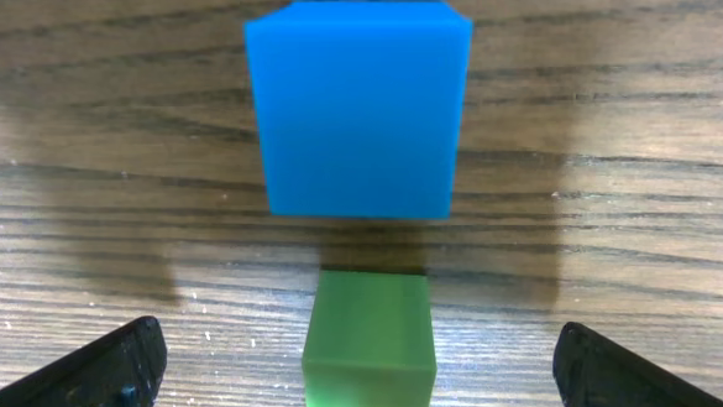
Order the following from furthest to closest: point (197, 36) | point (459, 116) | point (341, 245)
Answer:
point (341, 245) → point (197, 36) → point (459, 116)

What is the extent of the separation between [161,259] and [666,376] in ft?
0.355

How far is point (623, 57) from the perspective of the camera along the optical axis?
7.1cm

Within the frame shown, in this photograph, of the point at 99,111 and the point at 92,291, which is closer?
the point at 99,111

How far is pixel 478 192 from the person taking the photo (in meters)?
0.085

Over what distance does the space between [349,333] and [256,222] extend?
33mm

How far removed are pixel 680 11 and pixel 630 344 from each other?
0.265ft

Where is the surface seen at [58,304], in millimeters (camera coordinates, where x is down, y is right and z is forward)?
(28, -84, 110)

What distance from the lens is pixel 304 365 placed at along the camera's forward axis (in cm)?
7.7

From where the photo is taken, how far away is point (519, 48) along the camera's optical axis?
7.1 centimetres

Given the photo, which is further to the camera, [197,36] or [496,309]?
[496,309]

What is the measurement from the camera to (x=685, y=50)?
0.228 ft

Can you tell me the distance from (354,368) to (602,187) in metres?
0.062

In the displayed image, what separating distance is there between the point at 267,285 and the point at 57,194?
0.172 ft

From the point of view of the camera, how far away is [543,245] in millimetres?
91

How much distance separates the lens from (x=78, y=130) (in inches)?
3.28

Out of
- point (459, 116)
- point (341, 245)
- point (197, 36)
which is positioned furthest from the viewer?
point (341, 245)

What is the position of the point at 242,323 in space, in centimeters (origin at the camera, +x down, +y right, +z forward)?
(3.3, -3.3, 11.0)

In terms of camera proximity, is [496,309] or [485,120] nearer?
[485,120]

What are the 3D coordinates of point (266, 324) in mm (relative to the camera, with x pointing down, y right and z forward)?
(33, -26, 109)

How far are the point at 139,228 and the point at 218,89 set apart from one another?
0.136 feet

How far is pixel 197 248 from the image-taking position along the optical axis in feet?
0.319

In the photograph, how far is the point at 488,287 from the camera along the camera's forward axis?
0.323 feet
